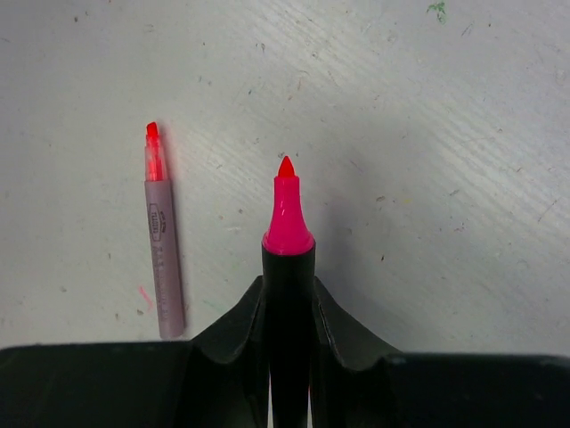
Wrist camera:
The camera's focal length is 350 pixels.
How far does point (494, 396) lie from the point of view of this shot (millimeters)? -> 34 mm.
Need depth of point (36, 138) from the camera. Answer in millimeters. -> 180 mm.
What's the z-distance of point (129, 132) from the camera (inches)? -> 6.5 in.
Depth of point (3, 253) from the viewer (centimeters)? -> 20.1 cm.
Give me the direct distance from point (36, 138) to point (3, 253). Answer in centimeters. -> 7.4 cm.
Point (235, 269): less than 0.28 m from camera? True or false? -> True.
